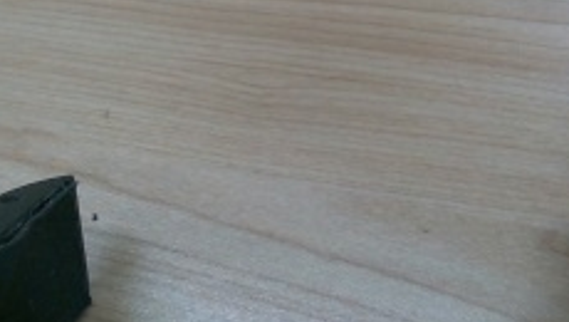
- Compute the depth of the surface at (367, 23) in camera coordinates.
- The camera is 12.3 cm from the surface at (367, 23).
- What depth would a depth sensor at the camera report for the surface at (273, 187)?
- It's 10.5 cm away.
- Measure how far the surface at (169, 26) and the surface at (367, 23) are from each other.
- approx 4.5 cm
